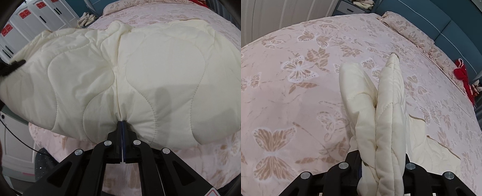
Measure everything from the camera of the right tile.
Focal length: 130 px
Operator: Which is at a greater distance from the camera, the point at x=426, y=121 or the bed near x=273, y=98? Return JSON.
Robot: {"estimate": "point at x=426, y=121"}
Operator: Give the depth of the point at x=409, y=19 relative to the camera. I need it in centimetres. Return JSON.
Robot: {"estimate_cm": 135.4}
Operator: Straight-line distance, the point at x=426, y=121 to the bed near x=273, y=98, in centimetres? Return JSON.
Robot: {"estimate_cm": 54.8}
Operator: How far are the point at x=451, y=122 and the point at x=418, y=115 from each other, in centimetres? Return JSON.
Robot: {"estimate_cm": 33.2}
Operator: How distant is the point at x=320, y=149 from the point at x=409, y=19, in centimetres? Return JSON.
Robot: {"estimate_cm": 172.6}
